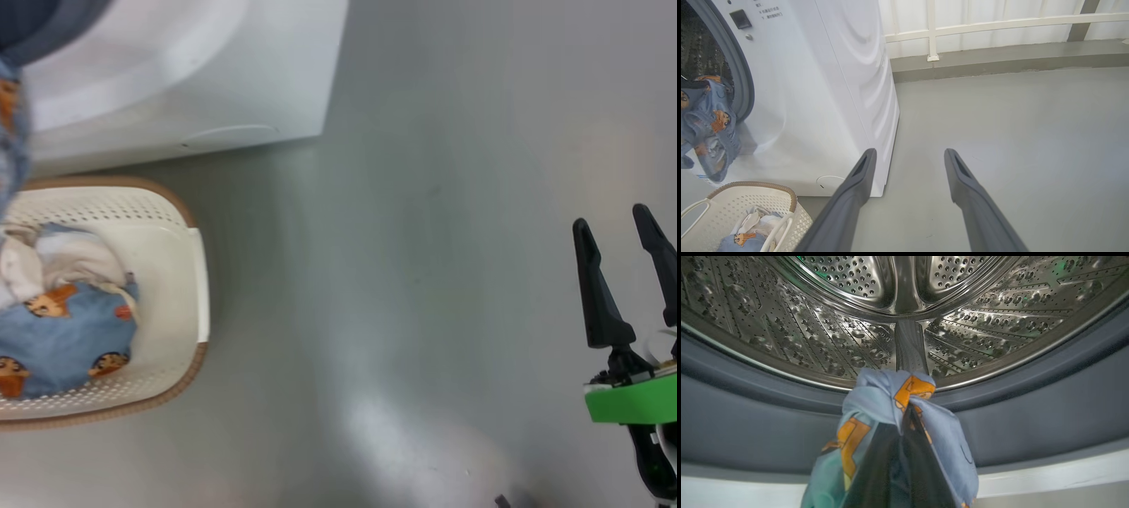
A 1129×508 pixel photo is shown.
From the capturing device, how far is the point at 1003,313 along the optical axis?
0.30 metres

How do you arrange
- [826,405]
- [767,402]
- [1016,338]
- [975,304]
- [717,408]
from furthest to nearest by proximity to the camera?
[975,304] → [1016,338] → [826,405] → [767,402] → [717,408]

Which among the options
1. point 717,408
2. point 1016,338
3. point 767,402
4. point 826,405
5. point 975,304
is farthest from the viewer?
point 975,304

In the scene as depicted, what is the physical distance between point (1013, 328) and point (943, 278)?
0.17m

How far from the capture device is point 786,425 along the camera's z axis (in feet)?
0.42

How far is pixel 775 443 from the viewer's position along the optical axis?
0.12 m

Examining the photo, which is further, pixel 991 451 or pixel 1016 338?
pixel 1016 338

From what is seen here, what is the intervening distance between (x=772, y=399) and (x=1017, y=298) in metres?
0.37

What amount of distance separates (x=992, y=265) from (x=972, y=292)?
5.9 centimetres

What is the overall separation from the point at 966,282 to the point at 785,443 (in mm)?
403

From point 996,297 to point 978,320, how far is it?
5.2cm

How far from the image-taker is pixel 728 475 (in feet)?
0.29

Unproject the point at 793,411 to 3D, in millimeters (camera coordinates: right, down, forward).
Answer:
(-92, 28, 140)

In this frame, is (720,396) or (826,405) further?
(826,405)

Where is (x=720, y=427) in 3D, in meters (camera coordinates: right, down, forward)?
(-0.113, 0.031, 0.098)

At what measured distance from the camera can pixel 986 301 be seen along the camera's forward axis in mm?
335

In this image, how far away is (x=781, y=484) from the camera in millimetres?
104

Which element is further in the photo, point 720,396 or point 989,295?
point 989,295

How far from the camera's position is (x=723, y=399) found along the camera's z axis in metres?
0.11

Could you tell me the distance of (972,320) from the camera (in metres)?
0.34

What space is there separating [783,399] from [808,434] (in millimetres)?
37

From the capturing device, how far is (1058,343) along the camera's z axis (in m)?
0.14

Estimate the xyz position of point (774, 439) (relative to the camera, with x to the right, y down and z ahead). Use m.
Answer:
(-0.091, 0.044, 0.118)
